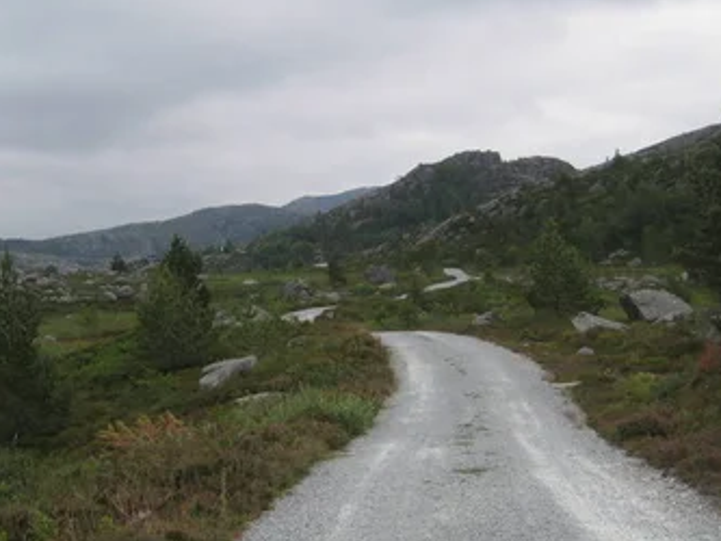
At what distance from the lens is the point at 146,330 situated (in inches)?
2064

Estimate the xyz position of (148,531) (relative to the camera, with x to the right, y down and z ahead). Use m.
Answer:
(-3.10, 3.81, 11.77)

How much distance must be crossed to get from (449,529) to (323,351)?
30382mm

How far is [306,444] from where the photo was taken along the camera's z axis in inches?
767

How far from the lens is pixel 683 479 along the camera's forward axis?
617 inches

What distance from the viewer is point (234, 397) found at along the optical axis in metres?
33.3

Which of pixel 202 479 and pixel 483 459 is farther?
pixel 483 459

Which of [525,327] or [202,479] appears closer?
[202,479]

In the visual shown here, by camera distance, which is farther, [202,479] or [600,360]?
[600,360]

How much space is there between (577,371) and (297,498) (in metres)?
21.5

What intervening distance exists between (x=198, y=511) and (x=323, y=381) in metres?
17.9

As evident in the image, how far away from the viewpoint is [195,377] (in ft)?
155

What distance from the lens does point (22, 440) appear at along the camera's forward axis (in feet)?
127

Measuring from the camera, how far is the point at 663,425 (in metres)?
19.8

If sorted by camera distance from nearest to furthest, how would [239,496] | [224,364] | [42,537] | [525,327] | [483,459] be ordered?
[42,537], [239,496], [483,459], [224,364], [525,327]

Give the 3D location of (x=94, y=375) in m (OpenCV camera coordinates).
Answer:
(-17.36, 6.89, 53.35)

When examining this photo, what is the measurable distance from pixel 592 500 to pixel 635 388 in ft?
40.3

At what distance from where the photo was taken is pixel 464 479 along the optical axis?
16.6m

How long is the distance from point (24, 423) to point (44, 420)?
879 mm

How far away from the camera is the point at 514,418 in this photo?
2447 centimetres

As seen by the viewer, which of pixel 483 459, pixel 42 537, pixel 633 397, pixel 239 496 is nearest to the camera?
pixel 42 537

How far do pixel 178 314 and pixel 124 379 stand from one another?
5316 mm

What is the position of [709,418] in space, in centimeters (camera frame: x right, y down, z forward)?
(834, 357, 1978)
